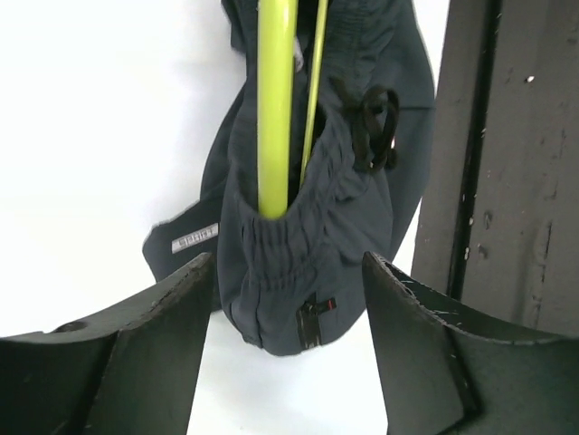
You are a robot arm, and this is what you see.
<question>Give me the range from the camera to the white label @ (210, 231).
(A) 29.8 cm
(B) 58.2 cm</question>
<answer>A</answer>
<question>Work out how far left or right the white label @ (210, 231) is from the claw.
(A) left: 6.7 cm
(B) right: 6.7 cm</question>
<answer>A</answer>
